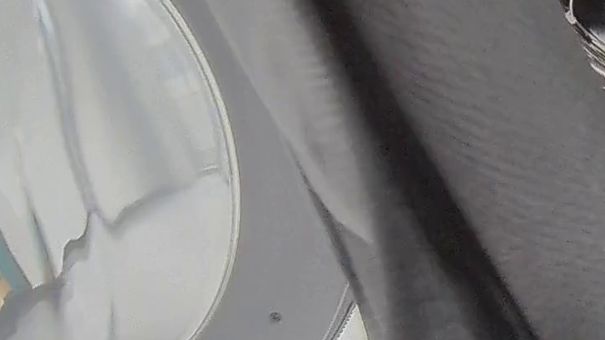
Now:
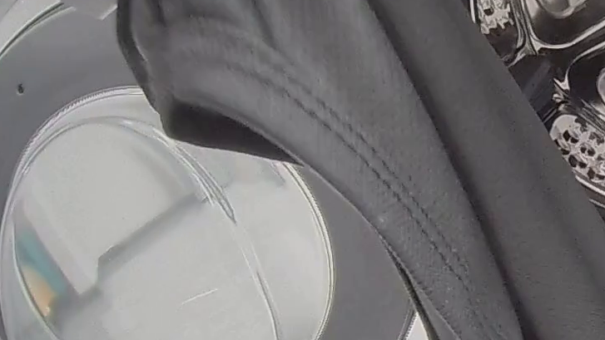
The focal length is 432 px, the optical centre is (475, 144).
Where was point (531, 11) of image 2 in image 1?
out of view
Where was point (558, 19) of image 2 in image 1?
out of view
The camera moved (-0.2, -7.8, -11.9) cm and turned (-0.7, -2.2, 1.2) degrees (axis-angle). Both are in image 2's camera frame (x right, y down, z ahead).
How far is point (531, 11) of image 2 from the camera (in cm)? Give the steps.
In image 1: out of view, so can't triangulate
Depth by eye ≈ 57.5 cm
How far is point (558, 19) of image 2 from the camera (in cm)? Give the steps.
In image 1: out of view, so can't triangulate
Depth by eye ≈ 55.8 cm
